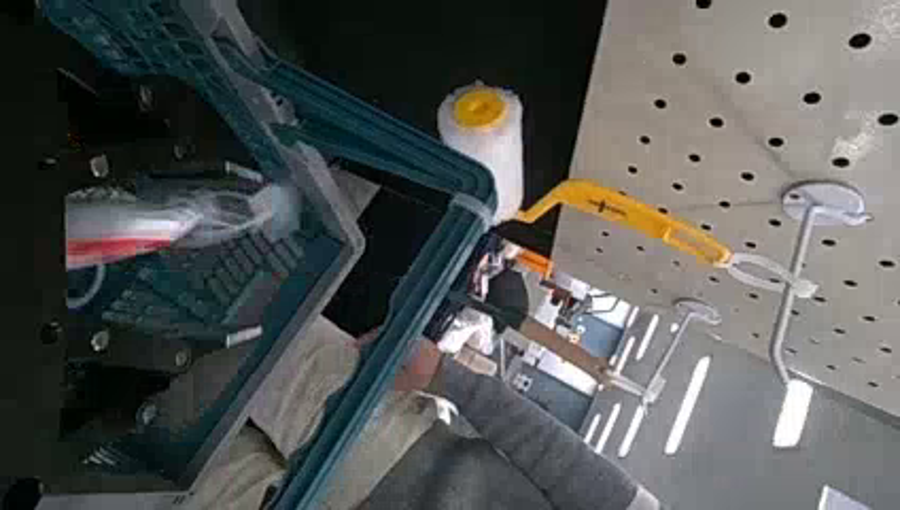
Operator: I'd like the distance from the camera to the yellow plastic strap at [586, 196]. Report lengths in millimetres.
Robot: 255
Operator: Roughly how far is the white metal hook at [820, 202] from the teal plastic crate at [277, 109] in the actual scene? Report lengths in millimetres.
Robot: 276
